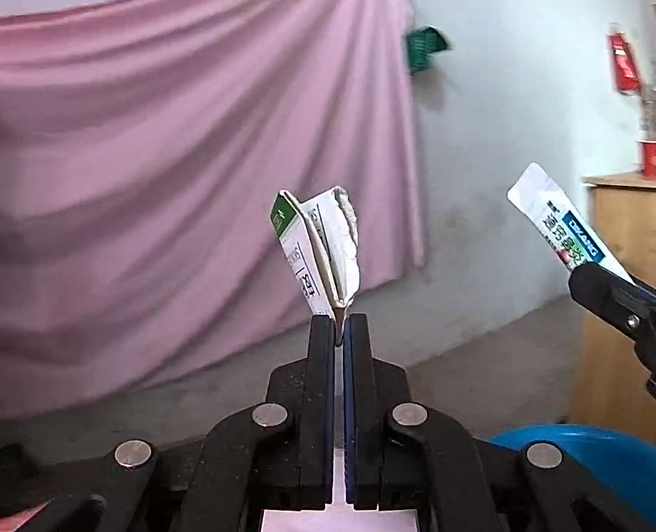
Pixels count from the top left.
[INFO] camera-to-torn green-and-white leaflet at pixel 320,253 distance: 13.9cm
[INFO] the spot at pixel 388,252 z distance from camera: 128.3cm
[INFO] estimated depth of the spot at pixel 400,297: 144.2cm
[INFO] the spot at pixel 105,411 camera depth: 100.1cm
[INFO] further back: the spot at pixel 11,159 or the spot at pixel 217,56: The spot at pixel 217,56
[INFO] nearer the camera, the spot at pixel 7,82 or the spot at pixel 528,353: The spot at pixel 7,82
